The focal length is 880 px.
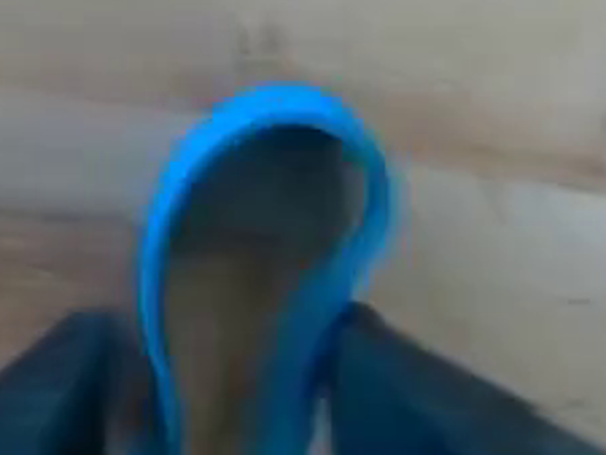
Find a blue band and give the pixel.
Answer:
(259, 222)

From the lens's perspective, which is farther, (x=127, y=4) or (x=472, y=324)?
(x=472, y=324)

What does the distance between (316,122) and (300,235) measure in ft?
0.047

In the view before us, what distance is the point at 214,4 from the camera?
95 millimetres

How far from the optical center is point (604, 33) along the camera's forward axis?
11.0cm

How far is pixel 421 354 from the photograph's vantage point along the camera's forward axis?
0.308 ft

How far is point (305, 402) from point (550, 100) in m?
0.048

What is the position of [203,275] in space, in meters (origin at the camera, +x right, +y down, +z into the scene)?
(-0.012, 0.006, 0.106)

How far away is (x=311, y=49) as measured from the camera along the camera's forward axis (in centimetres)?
10.0

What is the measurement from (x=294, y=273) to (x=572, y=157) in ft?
0.121

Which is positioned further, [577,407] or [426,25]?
[577,407]

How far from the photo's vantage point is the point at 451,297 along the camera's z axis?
4.61 inches

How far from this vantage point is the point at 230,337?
11.0cm

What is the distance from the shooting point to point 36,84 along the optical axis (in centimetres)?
9.2

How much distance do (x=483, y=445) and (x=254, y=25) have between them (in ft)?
0.164

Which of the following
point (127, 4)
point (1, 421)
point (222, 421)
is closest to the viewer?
point (1, 421)

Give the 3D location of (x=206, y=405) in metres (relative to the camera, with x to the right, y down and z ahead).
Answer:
(-0.013, 0.023, 0.112)

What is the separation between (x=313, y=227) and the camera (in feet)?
0.355
